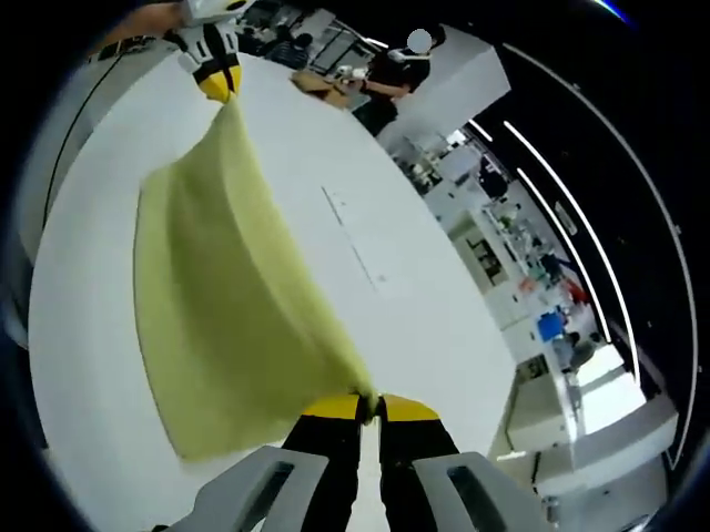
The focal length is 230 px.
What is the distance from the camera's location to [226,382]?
151 mm

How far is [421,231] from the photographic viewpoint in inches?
29.85

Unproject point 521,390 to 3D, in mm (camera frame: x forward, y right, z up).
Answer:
(2555, 2188, -1491)

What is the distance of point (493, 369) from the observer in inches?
24.50

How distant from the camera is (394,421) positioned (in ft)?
0.26

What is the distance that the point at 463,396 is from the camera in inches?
17.75

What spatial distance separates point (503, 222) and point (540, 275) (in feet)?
5.71

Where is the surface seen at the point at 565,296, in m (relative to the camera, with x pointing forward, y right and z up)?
(4.283, 4.888, -0.275)

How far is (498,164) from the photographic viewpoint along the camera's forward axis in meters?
4.97

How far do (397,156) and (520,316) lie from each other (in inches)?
93.69

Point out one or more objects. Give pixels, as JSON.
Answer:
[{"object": "person", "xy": [388, 78]}]

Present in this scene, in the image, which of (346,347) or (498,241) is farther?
(498,241)

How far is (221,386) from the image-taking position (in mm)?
150

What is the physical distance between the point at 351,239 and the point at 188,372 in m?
0.38

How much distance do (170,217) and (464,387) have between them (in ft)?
1.99

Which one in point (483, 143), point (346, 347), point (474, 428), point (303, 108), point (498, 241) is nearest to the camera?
point (346, 347)

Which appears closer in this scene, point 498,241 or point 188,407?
point 188,407

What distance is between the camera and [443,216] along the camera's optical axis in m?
2.20
